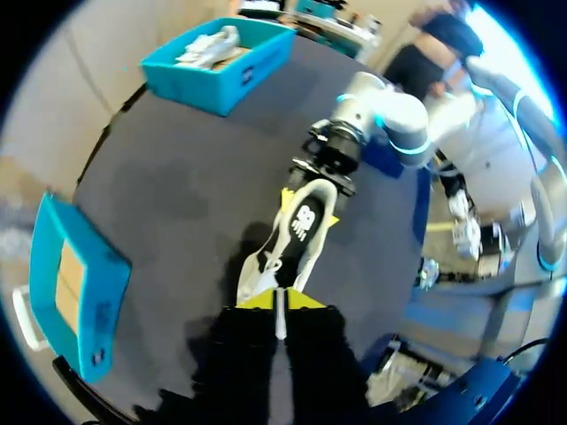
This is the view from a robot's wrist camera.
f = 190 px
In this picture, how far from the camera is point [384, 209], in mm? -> Roughly 423 mm
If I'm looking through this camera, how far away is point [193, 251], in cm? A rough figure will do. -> Roughly 33 cm
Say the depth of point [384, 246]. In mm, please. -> Roughly 402 mm
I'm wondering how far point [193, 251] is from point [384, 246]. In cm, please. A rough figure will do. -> Roughly 43 cm
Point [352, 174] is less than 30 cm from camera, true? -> No
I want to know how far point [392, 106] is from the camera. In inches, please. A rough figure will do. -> Roughly 11 in
